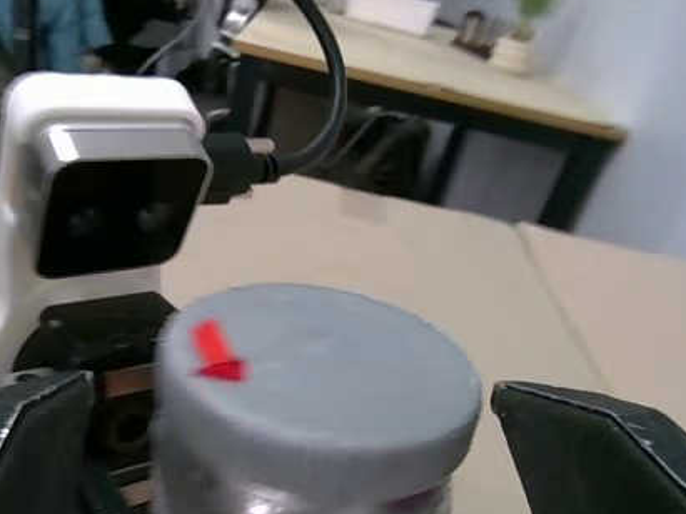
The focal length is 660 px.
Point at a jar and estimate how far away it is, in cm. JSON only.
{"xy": [304, 468], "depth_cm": 8.1}
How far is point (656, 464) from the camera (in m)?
0.07
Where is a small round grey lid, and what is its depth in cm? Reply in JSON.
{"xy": [356, 401], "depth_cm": 8.8}
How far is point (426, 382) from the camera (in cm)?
9.6
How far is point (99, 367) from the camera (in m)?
0.15
